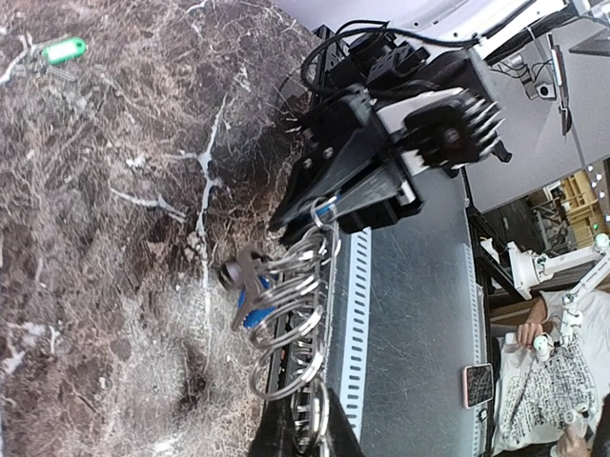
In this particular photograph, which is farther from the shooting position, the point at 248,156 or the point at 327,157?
the point at 248,156

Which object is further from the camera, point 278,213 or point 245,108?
point 245,108

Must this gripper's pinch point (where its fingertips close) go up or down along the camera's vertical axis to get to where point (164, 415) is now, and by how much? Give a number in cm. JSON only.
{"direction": "down", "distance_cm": 8.3}

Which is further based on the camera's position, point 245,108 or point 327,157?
point 245,108

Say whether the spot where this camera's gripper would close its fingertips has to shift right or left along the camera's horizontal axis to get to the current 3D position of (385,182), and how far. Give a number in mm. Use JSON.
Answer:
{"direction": "right", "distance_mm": 53}

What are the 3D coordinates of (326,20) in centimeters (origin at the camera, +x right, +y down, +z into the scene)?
(6.3, -45.2, 60.4)

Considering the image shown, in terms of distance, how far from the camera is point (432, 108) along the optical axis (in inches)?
6.02

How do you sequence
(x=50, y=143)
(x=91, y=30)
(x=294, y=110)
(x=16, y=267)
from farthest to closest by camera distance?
1. (x=294, y=110)
2. (x=91, y=30)
3. (x=50, y=143)
4. (x=16, y=267)

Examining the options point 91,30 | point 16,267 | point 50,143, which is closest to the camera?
point 16,267

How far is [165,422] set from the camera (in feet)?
0.653

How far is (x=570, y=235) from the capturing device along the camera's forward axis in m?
4.261

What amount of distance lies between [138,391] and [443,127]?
0.259 metres

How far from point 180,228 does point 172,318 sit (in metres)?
0.076

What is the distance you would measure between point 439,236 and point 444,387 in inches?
10.95

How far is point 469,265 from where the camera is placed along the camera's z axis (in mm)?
645

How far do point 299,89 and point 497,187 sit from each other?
115.9cm

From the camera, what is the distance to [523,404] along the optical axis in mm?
629

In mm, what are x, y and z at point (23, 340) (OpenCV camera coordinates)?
(-182, 73, 156)

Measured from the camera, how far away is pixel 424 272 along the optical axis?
495mm

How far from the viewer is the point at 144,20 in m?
0.307

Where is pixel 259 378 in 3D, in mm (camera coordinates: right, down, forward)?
(-32, 127, 261)

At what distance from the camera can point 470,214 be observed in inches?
28.99

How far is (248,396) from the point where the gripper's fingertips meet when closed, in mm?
185

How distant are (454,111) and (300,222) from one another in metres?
0.103

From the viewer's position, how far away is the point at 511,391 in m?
0.671

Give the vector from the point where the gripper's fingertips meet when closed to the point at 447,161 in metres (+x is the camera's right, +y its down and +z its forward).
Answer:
(0.082, -0.092, 0.075)

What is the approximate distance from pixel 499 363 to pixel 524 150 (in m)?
0.800
